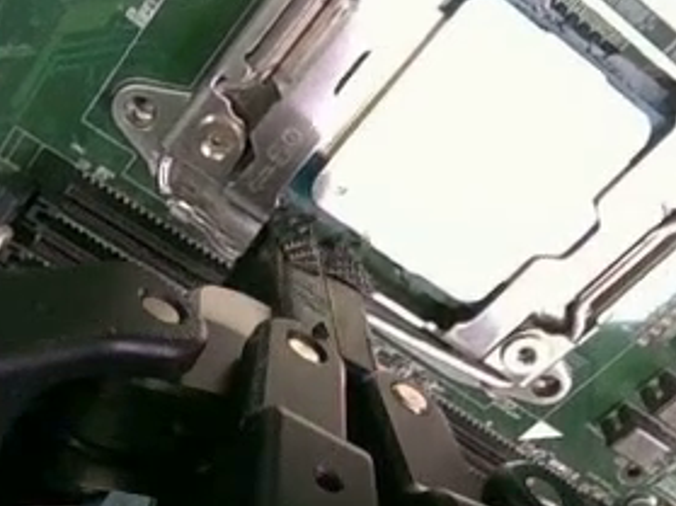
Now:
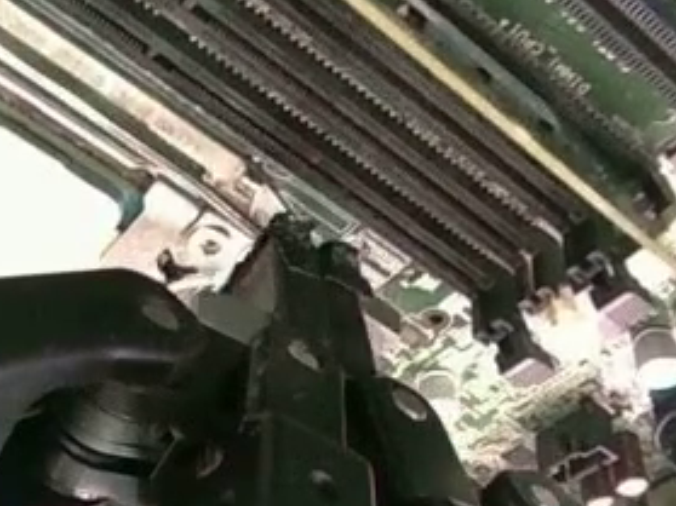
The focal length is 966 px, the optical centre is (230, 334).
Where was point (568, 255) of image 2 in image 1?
out of view
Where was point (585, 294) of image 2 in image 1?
out of view
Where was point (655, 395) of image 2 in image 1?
out of view
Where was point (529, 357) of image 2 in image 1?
out of view
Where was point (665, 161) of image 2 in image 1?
out of view
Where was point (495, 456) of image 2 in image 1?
out of view
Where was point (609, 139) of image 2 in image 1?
out of view
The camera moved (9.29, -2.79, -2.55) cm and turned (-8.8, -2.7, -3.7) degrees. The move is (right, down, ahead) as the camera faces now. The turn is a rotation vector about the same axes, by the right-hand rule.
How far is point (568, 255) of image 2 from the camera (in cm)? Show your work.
Match in image 1: out of view, so can't triangulate
Estimated depth ≈ 15.3 cm
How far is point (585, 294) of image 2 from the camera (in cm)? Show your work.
Match in image 1: out of view, so can't triangulate
Estimated depth ≈ 15.4 cm
